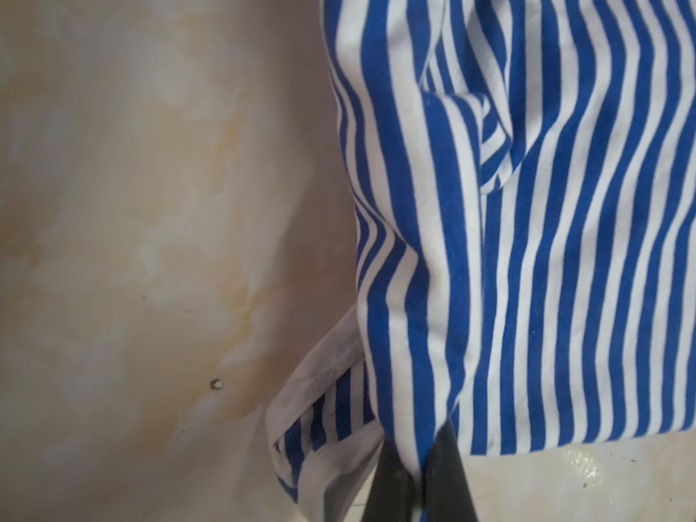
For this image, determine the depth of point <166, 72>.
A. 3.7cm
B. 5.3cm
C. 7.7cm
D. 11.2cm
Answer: D.
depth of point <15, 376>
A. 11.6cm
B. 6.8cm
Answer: A.
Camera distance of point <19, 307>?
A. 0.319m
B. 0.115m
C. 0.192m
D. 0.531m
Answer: B.
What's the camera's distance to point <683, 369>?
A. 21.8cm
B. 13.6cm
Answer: B.
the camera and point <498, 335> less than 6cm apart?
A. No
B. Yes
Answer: A.
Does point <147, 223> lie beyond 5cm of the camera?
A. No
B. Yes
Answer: B.
